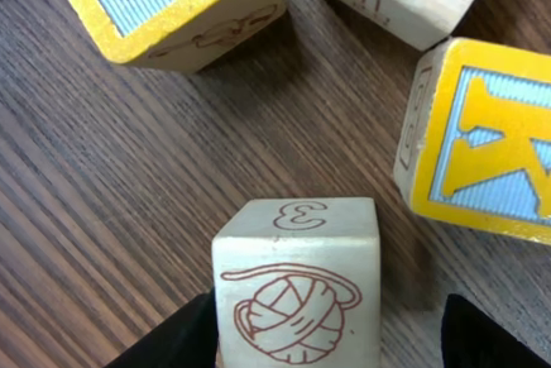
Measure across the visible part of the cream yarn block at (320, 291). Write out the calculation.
True size ≈ 3.1 cm
Endpoints: (214, 291), (379, 291)
Size in the image = 379 - 214 = 165 px
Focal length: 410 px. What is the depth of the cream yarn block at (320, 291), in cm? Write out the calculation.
Depth = focal length * true size / size in the image = 410 * 3.1 / 165 = 7.7 cm
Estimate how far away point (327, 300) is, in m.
0.076
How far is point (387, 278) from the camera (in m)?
0.103
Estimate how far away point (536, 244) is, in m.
0.099
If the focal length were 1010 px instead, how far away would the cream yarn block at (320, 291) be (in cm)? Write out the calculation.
Depth = focal length * true size / size in the image = 1010 * 3.1 / 165 = 19.0 cm
